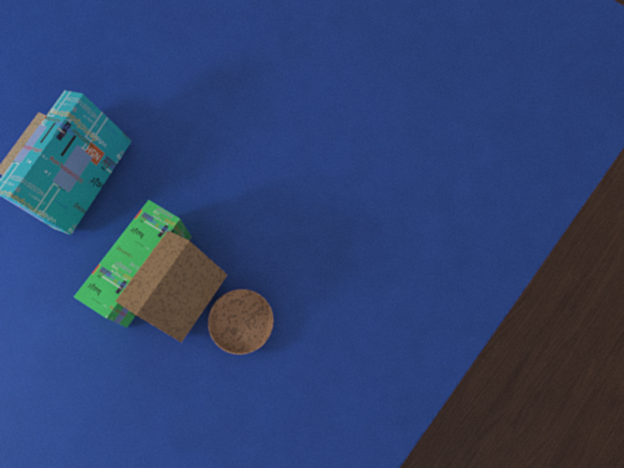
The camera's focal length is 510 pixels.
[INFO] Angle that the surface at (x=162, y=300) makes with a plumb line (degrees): 28
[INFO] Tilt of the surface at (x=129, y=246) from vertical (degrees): 90
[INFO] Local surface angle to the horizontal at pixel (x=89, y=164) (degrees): 67
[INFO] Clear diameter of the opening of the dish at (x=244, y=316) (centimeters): 6.6
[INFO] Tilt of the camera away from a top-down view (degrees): 19
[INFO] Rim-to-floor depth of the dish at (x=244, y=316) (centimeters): 1.1
